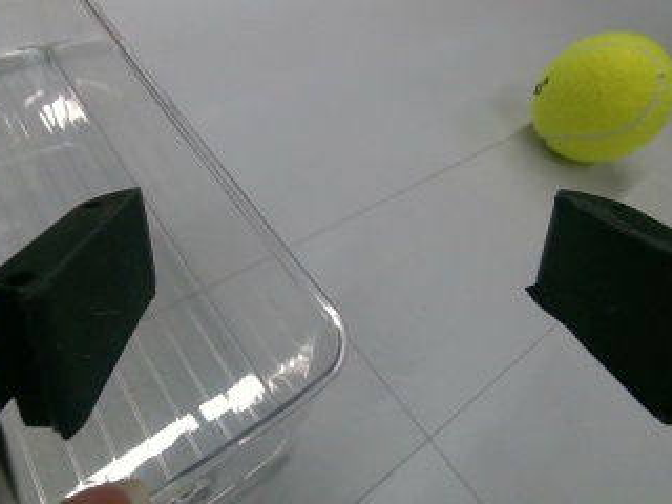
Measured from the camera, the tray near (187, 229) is 188 millimetres away.
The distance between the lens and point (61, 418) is 67 millimetres.
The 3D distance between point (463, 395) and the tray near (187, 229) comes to 126 millimetres.
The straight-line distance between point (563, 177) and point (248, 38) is 207 millimetres.
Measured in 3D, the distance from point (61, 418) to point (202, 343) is 93 millimetres.
